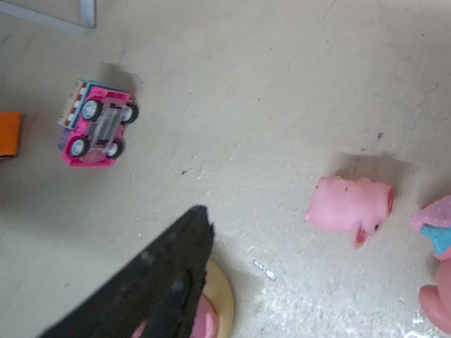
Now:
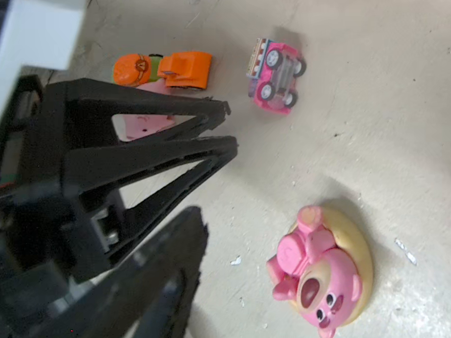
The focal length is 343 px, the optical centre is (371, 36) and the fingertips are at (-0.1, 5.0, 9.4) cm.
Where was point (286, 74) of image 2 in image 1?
[110, 124]
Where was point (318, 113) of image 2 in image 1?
[162, 153]
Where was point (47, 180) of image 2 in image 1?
out of view
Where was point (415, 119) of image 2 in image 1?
[263, 138]
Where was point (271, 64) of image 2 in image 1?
[88, 116]
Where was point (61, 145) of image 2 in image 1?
out of view
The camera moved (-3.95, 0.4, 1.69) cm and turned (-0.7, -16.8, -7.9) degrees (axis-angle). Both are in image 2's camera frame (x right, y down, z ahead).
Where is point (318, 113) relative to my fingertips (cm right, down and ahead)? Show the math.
In image 1: (162, 153)
Lens distortion: small
Corrected for the turn = (162, 153) rotated by (0.7, 16.8, 7.9) degrees = (271, 115)
Parallax in x = 271 - 318 = -47 px
Pixels from centre = 271 - 371 = -100 px
Depth = (focal length × move right - pixels from centre × move ahead) / parallax = (343 × (-3.95) - (-100) × 1.69) / (-47) = (-1354.85 - (-169)) / (-47) = -1185.85 / (-47) = 25.2 cm
Right of the camera ≈ -3.9 cm
Down from the camera ≈ 5.3 cm
Offset = (right, down, depth) - fingertips = (-3.9, 5.3, 25.2) - (-0.1, 5.0, 9.4) = (-3.8, 0.3, 15.8) cm
Between the fingers? no
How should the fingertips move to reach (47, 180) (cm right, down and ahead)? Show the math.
In image 1: out of view, so can't triangulate
Depth by eye ≈ 14.2 cm
Right of the camera ≈ -13.5 cm
Down from the camera ≈ 5.6 cm
Offset = (right, down, depth) - fingertips = (-13.5, 5.6, 14.2) - (-0.1, 5.0, 9.4) = (-13.4, 0.6, 4.8) cm
Between the fingers? no
